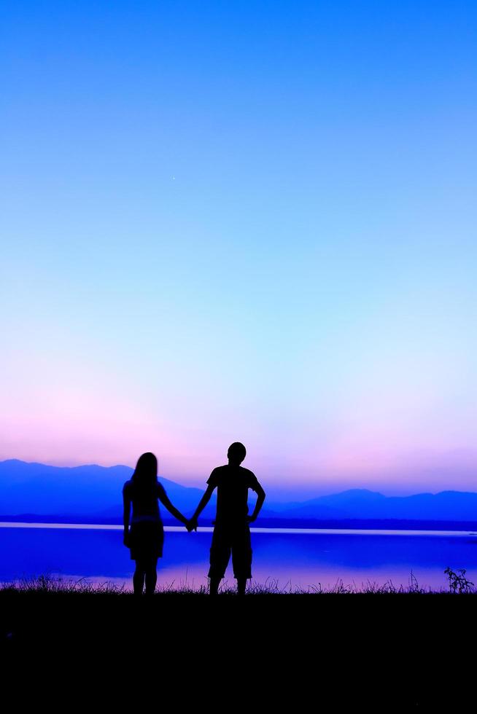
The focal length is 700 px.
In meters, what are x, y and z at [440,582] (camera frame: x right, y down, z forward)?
(8.19, 9.17, 28.30)

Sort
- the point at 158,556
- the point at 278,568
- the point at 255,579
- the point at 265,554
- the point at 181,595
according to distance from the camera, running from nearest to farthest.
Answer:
the point at 158,556 → the point at 181,595 → the point at 255,579 → the point at 278,568 → the point at 265,554

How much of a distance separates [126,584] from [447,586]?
39.1 feet

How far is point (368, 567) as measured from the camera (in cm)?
3691

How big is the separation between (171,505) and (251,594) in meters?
3.09

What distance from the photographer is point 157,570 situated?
3169cm

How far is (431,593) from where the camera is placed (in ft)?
42.7

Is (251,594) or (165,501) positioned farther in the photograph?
(251,594)

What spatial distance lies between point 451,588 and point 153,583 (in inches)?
299

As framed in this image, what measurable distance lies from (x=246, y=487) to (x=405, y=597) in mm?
3849

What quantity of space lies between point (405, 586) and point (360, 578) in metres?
5.55

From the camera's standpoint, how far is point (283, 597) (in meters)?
11.5

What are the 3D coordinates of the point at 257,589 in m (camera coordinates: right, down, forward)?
(0.35, 4.40, 13.17)

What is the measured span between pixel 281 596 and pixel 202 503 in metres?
2.98

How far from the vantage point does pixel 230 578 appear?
28344mm

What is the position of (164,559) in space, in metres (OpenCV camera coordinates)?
(-4.28, 11.73, 40.25)

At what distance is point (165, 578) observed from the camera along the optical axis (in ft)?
87.1

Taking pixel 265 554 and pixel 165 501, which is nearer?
pixel 165 501

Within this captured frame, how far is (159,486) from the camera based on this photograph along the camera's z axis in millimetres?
9523

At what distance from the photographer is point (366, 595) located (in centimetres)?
1215

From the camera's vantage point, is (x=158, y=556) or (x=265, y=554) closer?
(x=158, y=556)

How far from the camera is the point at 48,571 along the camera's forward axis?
29922 millimetres

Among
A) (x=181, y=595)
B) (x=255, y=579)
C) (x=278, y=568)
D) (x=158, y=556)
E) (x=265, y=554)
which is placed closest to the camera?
(x=158, y=556)
